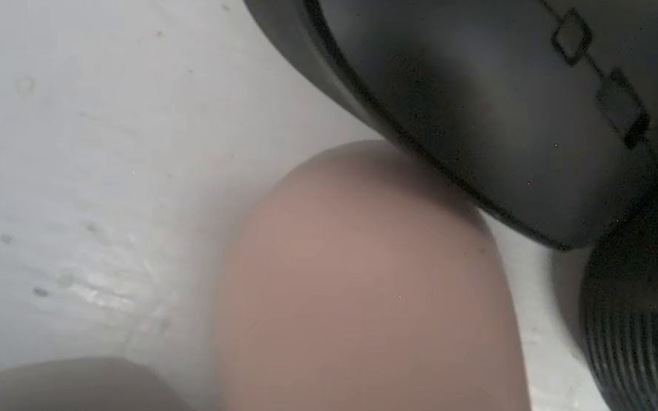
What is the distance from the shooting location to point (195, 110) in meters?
0.10

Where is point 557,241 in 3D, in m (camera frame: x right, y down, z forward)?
(0.045, 0.007, 0.092)

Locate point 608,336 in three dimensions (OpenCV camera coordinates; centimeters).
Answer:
(5.9, 2.6, 9.8)

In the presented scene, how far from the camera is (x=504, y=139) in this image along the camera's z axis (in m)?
0.08

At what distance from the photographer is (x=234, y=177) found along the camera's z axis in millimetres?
104

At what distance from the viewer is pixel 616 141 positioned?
85 mm

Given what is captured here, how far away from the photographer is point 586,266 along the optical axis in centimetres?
10.3

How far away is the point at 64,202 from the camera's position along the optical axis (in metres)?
0.10

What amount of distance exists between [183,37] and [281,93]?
0.066 ft

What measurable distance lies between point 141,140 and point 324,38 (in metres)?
0.04

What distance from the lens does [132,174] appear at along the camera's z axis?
0.337 ft

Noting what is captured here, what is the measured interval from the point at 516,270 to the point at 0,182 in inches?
4.13

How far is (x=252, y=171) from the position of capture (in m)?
0.10

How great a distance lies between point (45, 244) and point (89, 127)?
2.3 cm

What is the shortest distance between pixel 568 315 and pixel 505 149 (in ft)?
0.18

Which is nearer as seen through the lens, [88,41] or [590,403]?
[88,41]

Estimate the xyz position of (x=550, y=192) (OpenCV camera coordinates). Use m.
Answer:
(0.041, -0.002, 0.086)

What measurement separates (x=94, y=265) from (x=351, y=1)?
0.07 metres

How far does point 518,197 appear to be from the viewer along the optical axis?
0.279ft

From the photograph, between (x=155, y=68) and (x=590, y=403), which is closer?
(x=155, y=68)
